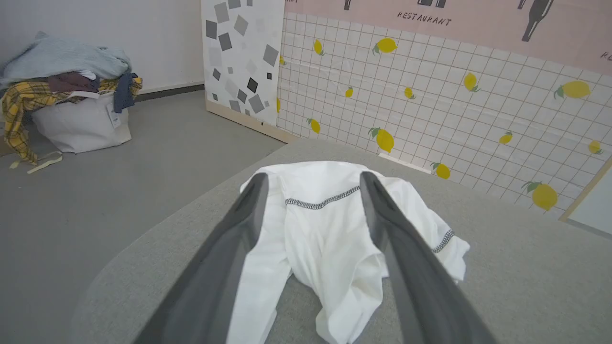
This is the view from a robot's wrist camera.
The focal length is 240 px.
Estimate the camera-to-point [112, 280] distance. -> Roughly 0.244 m.
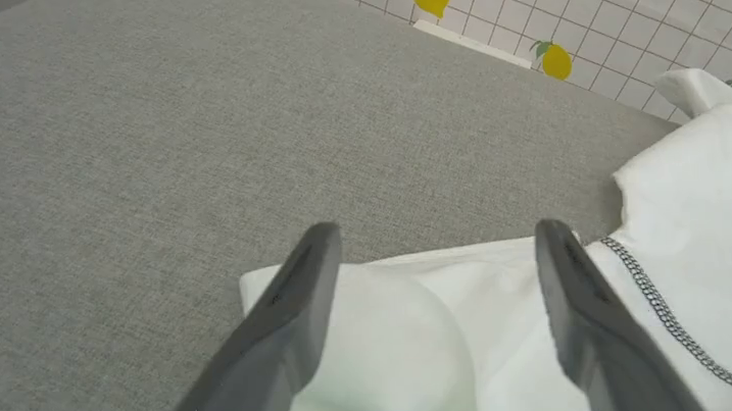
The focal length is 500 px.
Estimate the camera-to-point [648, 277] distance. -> Roughly 0.221 m.
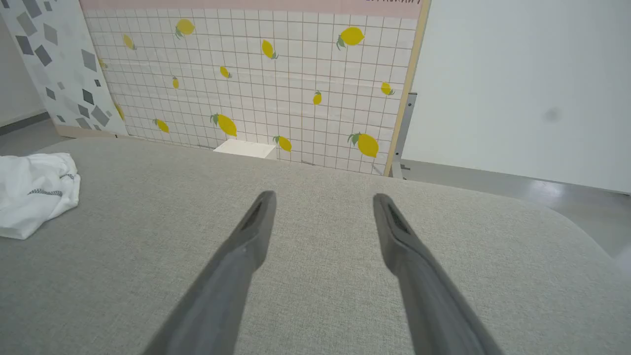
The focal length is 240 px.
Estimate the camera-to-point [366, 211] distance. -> Roughly 0.356 m.
